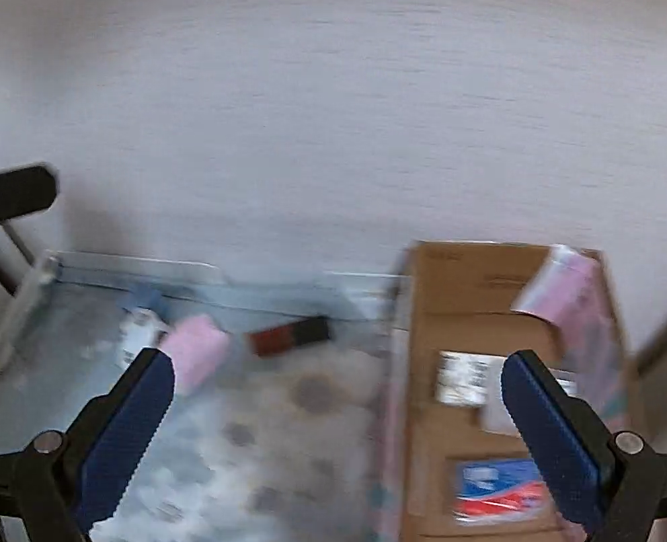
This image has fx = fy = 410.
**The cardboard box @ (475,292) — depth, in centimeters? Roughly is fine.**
39 centimeters.

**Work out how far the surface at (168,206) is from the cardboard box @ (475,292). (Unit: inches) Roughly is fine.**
12 inches.

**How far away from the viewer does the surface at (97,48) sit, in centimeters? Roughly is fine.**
27 centimeters.

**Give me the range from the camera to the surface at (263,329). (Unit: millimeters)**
446 millimeters.

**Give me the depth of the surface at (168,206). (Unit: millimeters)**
374 millimeters.

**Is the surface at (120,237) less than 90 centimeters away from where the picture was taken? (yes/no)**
Yes.

